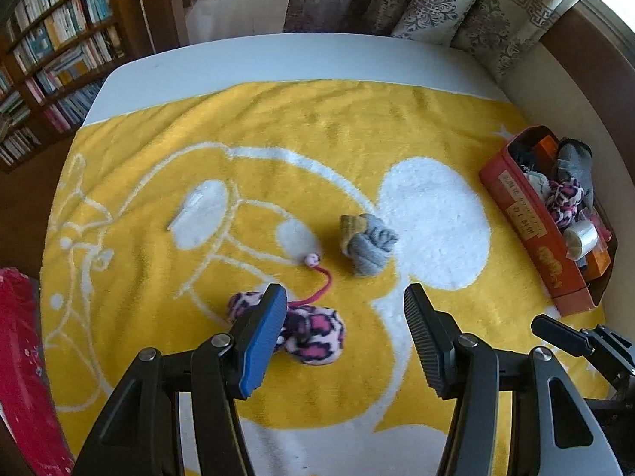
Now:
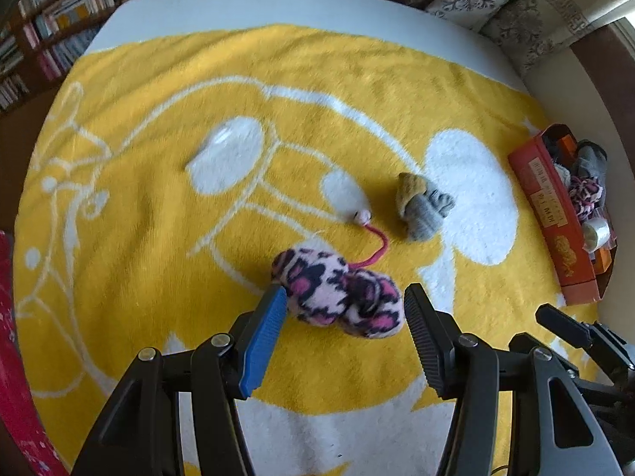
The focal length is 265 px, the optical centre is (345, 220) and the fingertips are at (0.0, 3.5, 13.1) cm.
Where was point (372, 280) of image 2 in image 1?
[305, 316]
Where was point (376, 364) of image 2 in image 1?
[333, 387]
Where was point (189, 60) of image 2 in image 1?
[165, 132]
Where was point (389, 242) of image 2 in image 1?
[336, 280]
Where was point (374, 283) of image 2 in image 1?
[305, 318]
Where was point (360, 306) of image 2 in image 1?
[297, 337]
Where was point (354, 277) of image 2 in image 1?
[292, 313]
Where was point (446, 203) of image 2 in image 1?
[387, 239]
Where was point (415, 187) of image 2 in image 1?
[354, 228]
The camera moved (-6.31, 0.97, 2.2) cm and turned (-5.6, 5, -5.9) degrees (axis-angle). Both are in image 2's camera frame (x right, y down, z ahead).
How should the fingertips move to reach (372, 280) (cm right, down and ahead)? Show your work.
Same point in image 1: (305, 316)
Lens distortion: small
Corrected for the turn = (305, 316) rotated by (5.6, -5, 5.9) degrees = (274, 283)
Shift in x = 274 - 372 = -98 px
Pixels from centre = 274 - 345 = -71 px
Depth = (focal length × move right - pixels from centre × move ahead) / shift = (265 × (-6.31) - (-71) × 2.2) / (-98) = (-1672.15 - (-156.2)) / (-98) = -1515.95 / (-98) = 15.5 cm
Right of the camera = (x - centre x) × depth / focal length = (372 - 345) × 15.5 / 265 = 1.6 cm
Down from the camera = (y - centre y) × depth / focal length = (280 - 220) × 15.5 / 265 = 3.5 cm
From the fingertips = (right, down, depth) - fingertips = (1.6, 3.5, 15.5) - (0.0, 3.5, 13.1) = (1.6, 0.0, 2.4) cm
Between the fingers? no
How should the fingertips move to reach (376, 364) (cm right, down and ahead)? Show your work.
Same point in image 1: (333, 387)
Lens distortion: too large to triangulate
Estimated depth ≈ 17.5 cm
Right of the camera ≈ 2.3 cm
Down from the camera ≈ 10.7 cm
From the fingertips = (right, down, depth) - fingertips = (2.3, 10.7, 17.5) - (0.0, 3.5, 13.1) = (2.3, 7.2, 4.4) cm
Between the fingers? no
